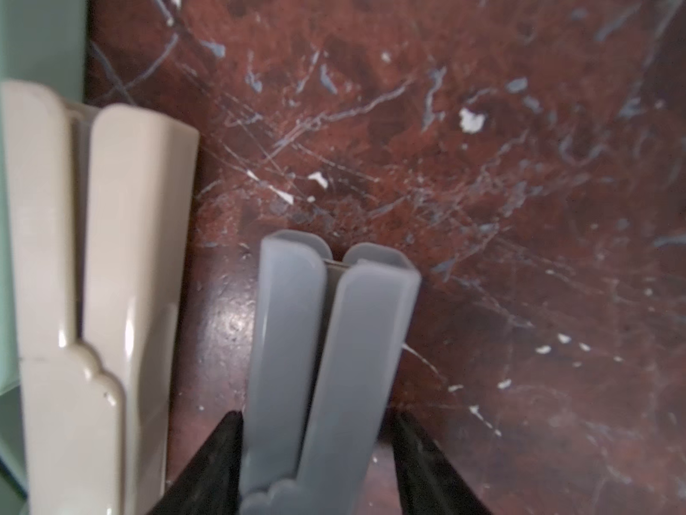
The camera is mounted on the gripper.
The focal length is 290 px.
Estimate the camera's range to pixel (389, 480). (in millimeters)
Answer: 103 mm
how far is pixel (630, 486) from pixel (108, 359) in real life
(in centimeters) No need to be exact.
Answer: 16 cm
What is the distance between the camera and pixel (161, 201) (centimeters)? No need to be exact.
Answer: 7 cm
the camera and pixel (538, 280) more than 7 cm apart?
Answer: yes
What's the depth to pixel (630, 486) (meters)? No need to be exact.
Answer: 0.10 m
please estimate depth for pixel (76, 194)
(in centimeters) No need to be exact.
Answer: 6 cm
